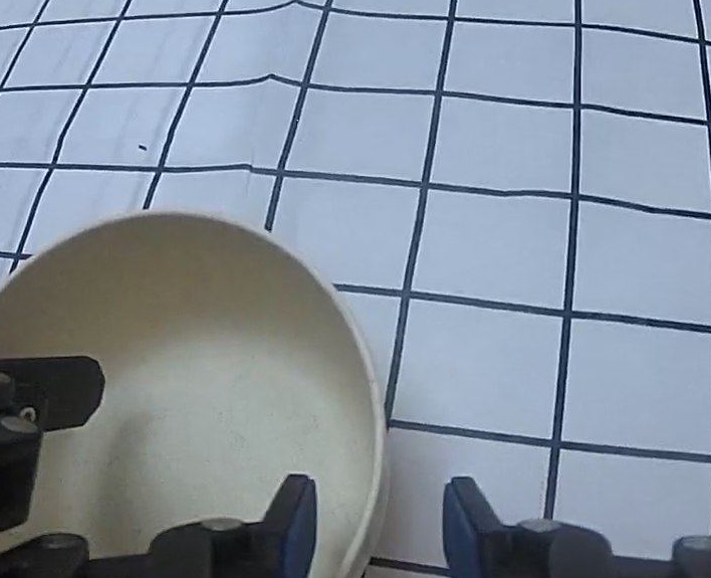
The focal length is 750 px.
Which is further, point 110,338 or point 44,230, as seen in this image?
point 44,230

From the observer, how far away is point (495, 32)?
25.7cm

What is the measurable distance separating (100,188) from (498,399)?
0.509 feet

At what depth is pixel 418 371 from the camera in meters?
0.21

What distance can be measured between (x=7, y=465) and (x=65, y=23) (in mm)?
240

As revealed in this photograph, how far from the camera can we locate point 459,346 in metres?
0.21

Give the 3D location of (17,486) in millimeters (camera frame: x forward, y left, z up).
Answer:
(125, 63, -36)

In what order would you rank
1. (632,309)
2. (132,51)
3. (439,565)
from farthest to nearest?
(132,51) > (632,309) > (439,565)

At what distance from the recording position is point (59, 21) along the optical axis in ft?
0.98

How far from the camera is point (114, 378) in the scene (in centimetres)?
18.6

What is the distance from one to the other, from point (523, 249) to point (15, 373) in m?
0.14

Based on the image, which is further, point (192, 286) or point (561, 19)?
point (561, 19)

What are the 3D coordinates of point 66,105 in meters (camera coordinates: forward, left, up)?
(0.275, 0.115, 0.073)

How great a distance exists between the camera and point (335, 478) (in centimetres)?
16.6

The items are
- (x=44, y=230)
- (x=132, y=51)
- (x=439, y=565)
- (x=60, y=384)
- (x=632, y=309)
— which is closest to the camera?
(x=60, y=384)

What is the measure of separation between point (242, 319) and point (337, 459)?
0.04 meters

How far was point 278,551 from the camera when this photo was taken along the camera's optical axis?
0.319ft

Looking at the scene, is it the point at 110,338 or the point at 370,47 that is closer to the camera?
the point at 110,338

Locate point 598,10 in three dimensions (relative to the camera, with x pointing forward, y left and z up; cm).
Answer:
(25.6, -9.0, 10.5)

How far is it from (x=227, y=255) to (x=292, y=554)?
0.08 meters

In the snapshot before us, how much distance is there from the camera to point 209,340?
0.19m

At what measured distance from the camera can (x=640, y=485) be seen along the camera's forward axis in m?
0.18

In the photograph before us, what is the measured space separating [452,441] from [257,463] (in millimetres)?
55
